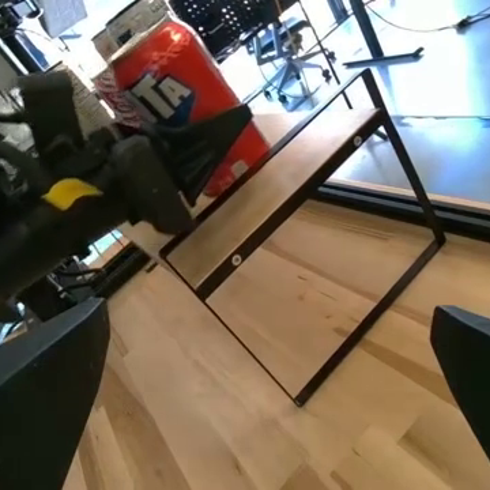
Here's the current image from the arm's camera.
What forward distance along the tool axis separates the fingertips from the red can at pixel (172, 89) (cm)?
20.3 cm
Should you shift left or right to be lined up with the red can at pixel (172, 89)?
left
